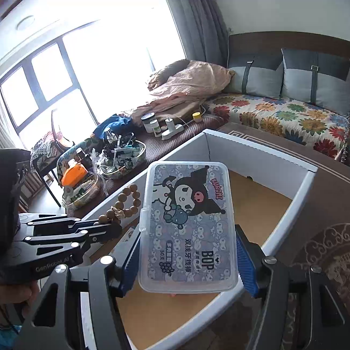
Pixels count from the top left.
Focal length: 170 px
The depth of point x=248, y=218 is 311 mm.
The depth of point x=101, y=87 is 2413 mm.
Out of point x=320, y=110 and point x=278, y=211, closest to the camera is point x=278, y=211.
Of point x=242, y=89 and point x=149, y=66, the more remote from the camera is point x=149, y=66.
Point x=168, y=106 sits 1055 mm from the camera.
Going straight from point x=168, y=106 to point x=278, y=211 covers 970 mm.
